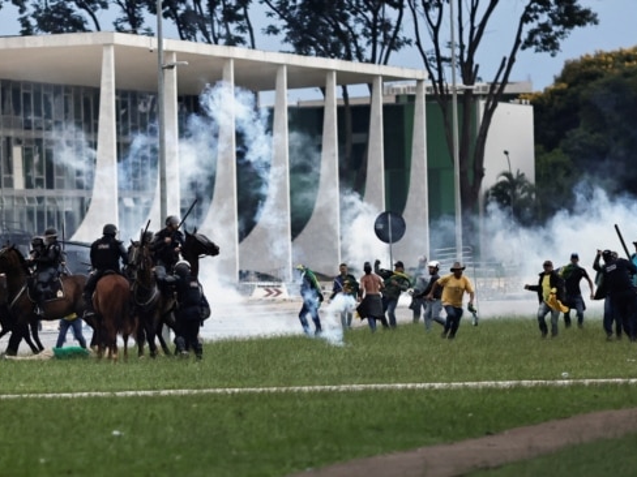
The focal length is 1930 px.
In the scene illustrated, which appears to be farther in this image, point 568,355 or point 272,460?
point 568,355

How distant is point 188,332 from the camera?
1182 inches

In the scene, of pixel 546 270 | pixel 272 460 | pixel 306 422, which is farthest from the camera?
pixel 546 270

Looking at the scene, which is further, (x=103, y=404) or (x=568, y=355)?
(x=568, y=355)

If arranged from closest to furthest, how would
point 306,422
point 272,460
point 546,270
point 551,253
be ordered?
point 272,460, point 306,422, point 546,270, point 551,253

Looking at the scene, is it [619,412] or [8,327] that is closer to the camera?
[619,412]

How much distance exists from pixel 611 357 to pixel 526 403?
9.71 m

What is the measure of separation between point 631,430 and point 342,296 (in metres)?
25.7

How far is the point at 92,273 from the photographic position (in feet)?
104

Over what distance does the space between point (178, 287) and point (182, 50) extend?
4648 centimetres

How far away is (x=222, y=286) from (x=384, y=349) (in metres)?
39.3

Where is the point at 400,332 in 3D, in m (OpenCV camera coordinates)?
(1.74, 2.02, 41.30)

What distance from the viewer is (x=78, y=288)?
33823 millimetres

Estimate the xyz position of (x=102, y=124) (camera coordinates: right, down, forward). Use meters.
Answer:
(-8.15, -4.31, 72.84)

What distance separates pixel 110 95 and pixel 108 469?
191ft

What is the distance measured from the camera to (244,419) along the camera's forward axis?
18.9m

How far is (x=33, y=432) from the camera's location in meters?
17.9

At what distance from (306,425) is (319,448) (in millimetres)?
1908

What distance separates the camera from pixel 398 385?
23.7m

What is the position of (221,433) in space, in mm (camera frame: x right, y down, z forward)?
(-885, 1777, 17594)

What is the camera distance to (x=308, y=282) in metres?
41.0

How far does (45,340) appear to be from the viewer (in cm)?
4123

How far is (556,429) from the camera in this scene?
17911 millimetres
